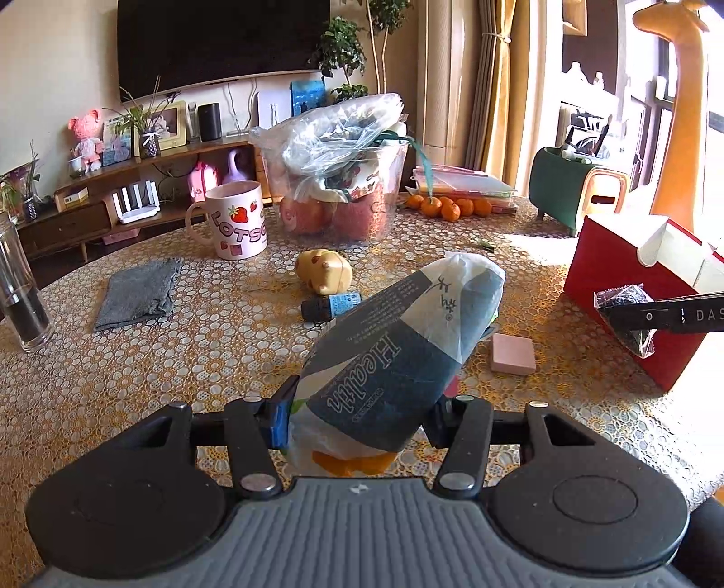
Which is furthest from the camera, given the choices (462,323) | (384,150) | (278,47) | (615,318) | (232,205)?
(278,47)

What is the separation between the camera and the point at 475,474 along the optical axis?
6.1cm

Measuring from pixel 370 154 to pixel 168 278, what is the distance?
32.3cm

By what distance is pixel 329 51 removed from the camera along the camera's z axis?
4.406 ft

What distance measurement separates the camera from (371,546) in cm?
4.4

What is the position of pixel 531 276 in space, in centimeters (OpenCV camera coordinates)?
(23.7, -3.5, 42.0)

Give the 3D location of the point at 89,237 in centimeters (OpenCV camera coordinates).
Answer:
(-145.2, -34.7, 138.4)

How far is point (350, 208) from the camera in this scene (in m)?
0.454

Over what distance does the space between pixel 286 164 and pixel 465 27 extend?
63.77 inches

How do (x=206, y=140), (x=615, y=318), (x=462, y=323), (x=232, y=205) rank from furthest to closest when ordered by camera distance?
(x=206, y=140)
(x=232, y=205)
(x=615, y=318)
(x=462, y=323)

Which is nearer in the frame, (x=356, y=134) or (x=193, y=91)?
(x=356, y=134)

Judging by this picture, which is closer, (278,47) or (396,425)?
(396,425)

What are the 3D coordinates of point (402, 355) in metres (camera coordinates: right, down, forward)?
(0.014, 0.016, 0.101)

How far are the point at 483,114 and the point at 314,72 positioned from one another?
95.1cm

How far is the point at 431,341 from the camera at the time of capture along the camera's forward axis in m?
0.100

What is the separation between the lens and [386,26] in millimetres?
1338

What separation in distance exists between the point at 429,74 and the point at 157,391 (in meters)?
1.853

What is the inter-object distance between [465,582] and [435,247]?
1.552ft

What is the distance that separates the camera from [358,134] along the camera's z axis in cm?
43.5

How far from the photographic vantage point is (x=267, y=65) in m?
1.444

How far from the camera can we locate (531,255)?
0.470 metres

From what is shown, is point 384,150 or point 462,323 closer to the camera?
point 462,323

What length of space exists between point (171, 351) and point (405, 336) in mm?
288
